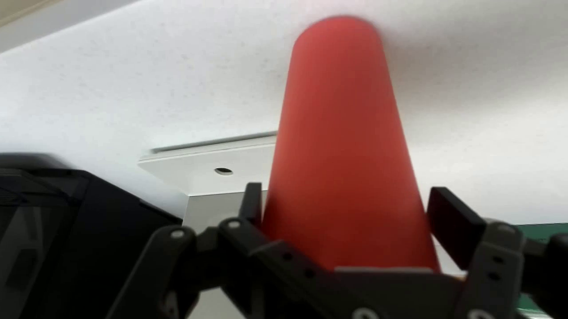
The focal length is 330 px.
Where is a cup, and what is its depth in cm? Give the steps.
Location: (344, 133)
Edges: (271, 174), (404, 139)
Size in pixels = sqrt((404 - 271)^2 + (174 - 139)^2) = 138 px
Actual size ≈ 6.7 cm
Depth = focal length * actual size / size in pixels = 330 * 6.7 / 138 = 16.0 cm
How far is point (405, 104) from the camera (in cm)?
26.8
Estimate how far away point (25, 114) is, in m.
0.34
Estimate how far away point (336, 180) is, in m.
0.14
